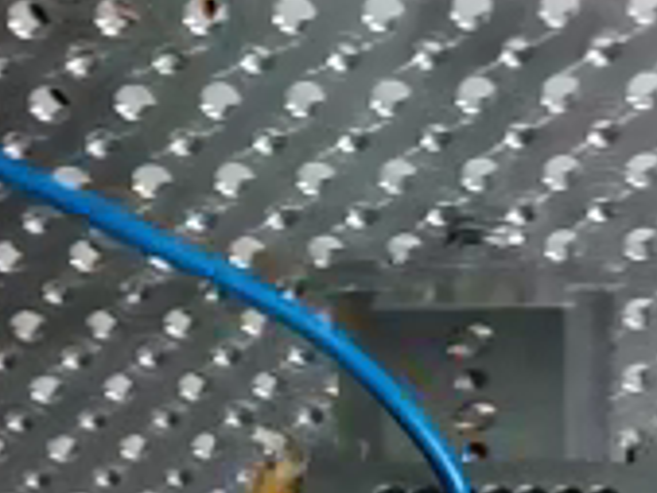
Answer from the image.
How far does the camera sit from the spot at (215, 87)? I'd say 10.9 in.
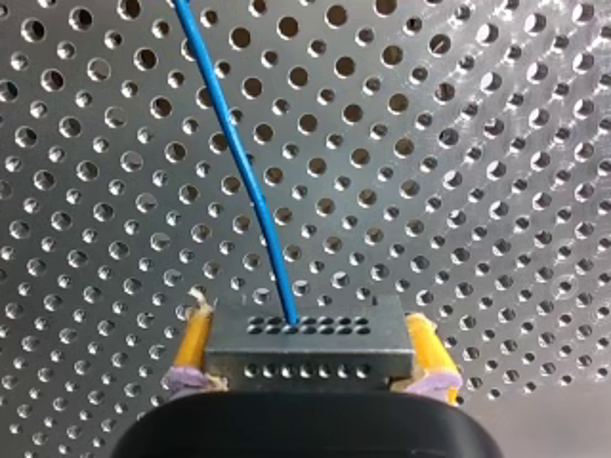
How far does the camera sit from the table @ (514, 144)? I'd say 9.9 in.
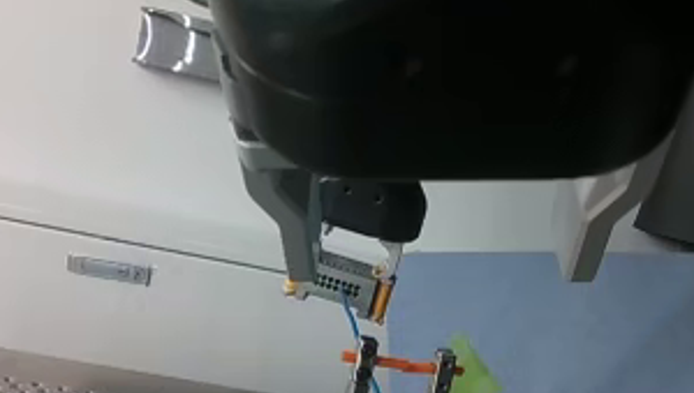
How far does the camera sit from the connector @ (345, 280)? I'd say 15.5 in.
